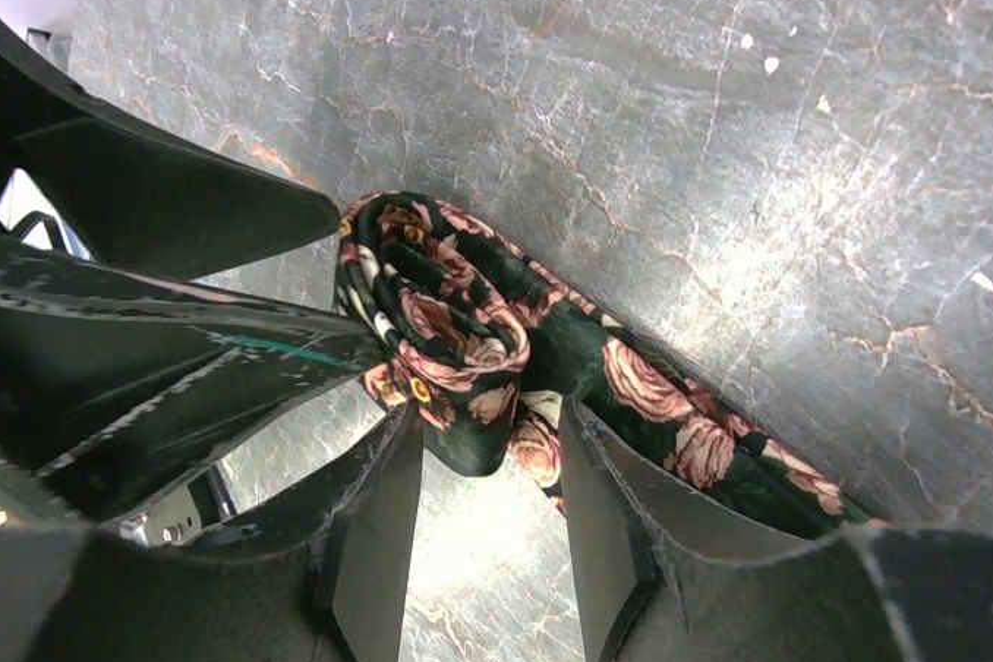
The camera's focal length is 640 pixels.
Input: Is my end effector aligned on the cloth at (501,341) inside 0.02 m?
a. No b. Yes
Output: b.
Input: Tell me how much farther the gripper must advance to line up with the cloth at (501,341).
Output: 0.015 m
